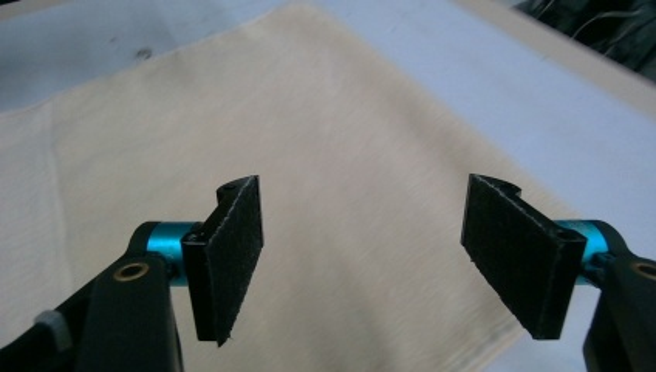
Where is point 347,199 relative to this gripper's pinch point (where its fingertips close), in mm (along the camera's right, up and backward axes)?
(4, -3, -112)

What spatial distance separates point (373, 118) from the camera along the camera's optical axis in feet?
0.889

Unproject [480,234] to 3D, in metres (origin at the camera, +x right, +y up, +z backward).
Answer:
(0.043, -0.014, -0.095)

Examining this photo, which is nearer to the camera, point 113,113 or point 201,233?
point 201,233

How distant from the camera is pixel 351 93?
29.1 centimetres

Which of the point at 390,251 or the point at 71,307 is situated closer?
the point at 71,307

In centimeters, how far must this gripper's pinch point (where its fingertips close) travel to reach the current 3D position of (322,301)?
9.2

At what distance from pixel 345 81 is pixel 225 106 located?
10.8 cm

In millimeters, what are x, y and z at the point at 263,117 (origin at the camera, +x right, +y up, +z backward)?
(-53, 57, -278)

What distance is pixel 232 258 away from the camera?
8.1 centimetres

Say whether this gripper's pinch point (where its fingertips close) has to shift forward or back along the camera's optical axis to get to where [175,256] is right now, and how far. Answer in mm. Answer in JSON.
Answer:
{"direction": "back", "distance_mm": 40}

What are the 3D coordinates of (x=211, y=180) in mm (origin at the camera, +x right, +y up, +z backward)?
(-83, 4, -240)

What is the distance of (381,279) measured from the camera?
0.625 feet

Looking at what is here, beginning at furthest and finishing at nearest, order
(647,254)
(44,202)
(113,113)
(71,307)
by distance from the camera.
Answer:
(113,113), (44,202), (647,254), (71,307)

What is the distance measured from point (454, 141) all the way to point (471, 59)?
0.373 feet

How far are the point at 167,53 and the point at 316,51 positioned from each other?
15.2 centimetres

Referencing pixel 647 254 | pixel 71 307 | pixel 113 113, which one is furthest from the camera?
pixel 113 113

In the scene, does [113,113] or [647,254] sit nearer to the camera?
[647,254]

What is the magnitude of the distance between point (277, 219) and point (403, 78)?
17.6cm

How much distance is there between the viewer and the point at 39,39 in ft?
1.208

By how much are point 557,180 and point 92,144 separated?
1.147 ft

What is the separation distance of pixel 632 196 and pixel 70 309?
29.3cm

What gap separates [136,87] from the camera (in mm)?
310

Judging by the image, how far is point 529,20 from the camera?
37.0cm

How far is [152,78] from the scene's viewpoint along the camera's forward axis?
1.042 feet

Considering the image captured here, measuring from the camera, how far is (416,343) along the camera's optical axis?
16.9 centimetres

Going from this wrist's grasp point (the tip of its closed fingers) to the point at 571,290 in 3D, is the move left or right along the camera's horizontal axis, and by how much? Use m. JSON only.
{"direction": "right", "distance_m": 0.042}
